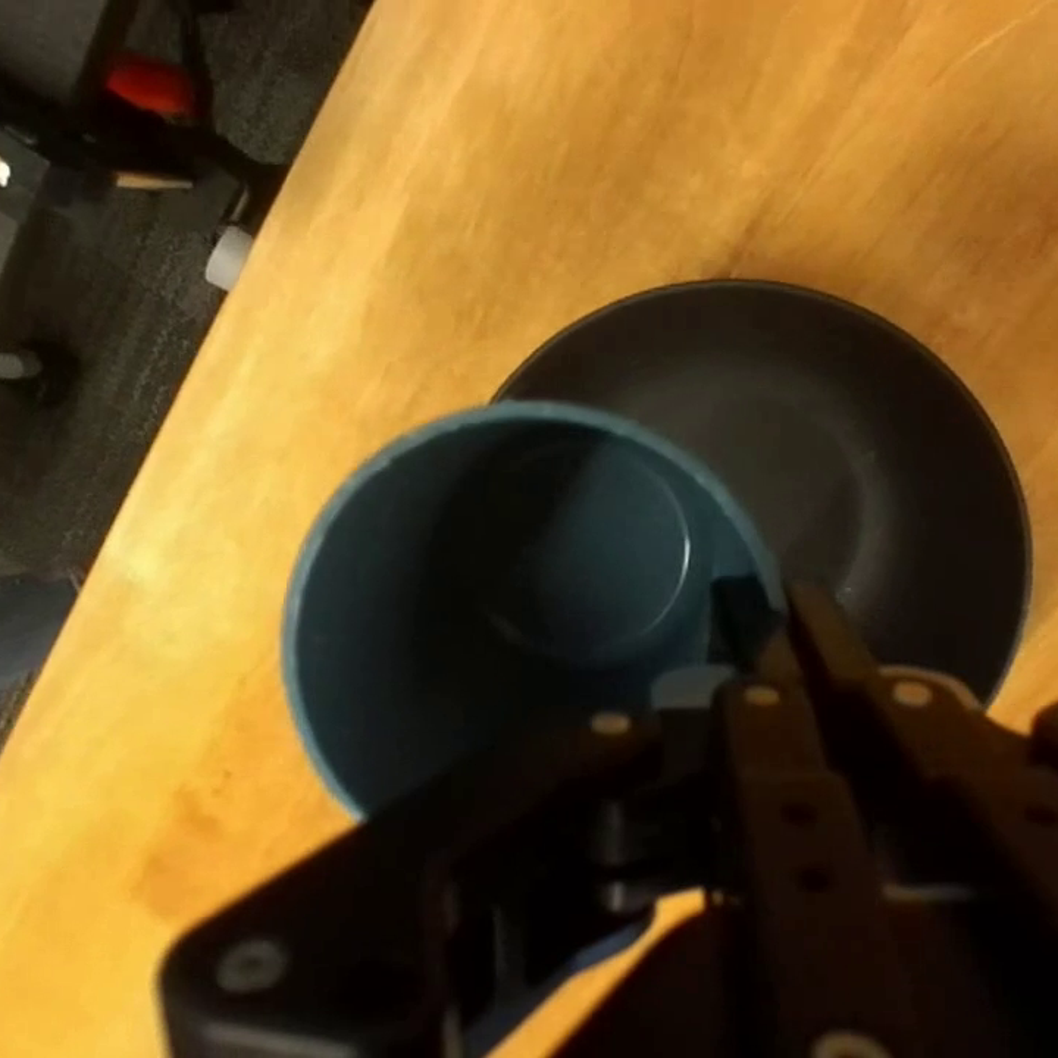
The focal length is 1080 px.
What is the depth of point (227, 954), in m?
0.086
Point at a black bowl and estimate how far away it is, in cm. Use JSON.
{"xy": [754, 369], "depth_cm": 35.2}
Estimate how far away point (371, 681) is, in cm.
18.6
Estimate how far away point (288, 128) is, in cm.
108.7
